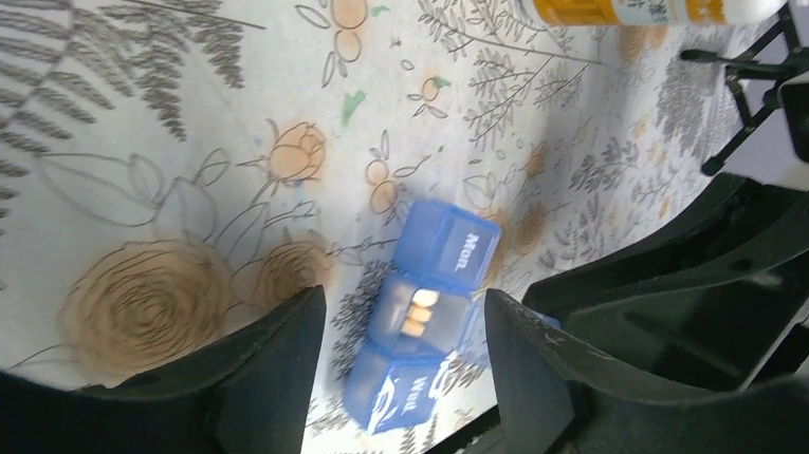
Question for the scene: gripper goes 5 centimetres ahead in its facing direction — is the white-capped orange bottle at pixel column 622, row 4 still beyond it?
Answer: Yep
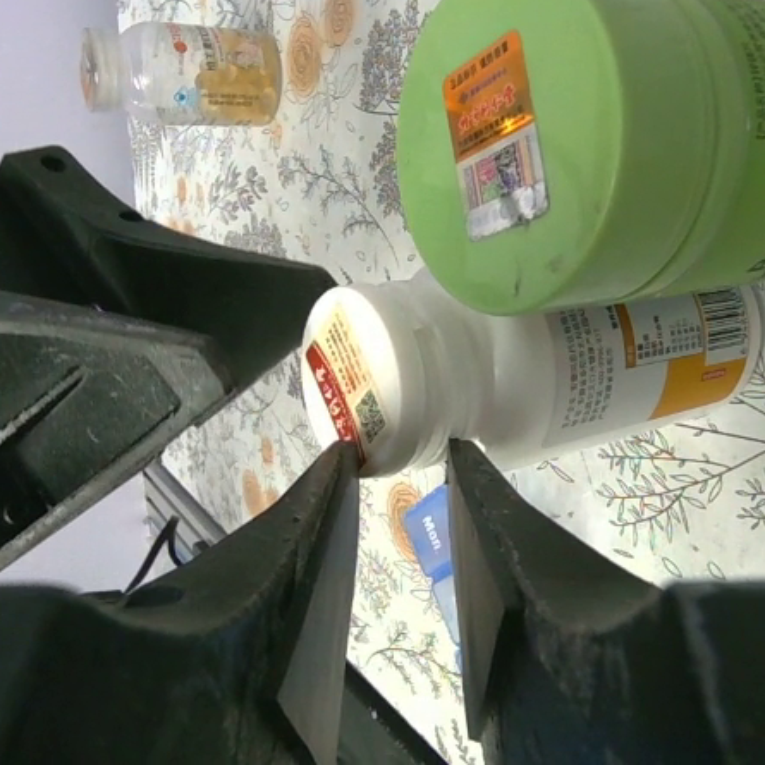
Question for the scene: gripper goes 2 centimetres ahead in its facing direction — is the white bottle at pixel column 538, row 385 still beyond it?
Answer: Nope
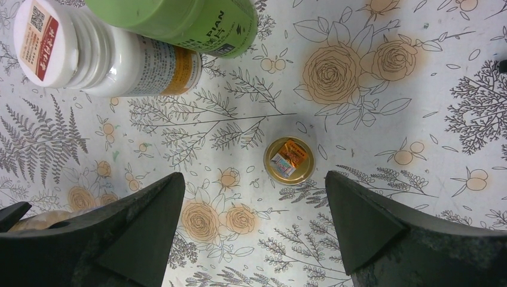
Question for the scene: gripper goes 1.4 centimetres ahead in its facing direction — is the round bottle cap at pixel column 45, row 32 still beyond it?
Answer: Yep
